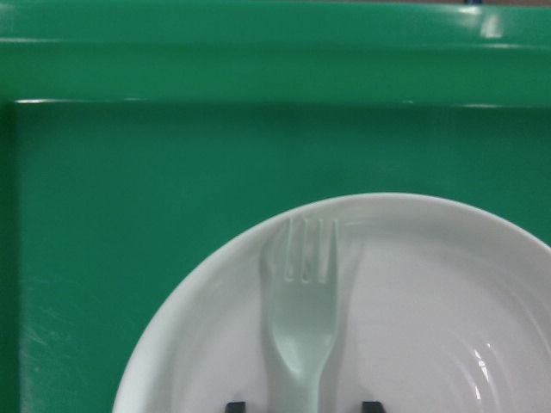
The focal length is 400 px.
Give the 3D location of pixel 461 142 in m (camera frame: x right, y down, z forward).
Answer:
(0.072, -0.026, 0.155)

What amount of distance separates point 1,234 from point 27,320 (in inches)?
1.35

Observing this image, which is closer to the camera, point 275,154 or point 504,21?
point 504,21

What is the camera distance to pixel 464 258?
0.148m

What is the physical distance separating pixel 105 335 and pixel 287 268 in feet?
0.246

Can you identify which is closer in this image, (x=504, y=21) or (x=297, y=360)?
(x=504, y=21)

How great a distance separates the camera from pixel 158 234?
0.153 m

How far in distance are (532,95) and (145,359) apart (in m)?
0.167

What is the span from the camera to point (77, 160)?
15.2cm

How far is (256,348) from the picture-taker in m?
0.149

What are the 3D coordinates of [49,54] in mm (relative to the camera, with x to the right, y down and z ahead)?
(-70, -48, 123)

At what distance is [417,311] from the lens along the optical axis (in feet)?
0.495

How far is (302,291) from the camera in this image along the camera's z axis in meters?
0.147

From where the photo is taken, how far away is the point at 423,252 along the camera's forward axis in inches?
5.86

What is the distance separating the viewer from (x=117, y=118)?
0.496 feet

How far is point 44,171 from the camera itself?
151 mm

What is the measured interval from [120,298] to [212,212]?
48mm

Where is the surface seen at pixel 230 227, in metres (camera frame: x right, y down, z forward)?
(-0.017, 0.007, 0.154)

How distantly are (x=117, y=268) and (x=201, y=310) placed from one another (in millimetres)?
38

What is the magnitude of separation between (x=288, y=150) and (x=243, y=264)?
0.047 m

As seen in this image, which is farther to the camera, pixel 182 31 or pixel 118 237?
pixel 118 237
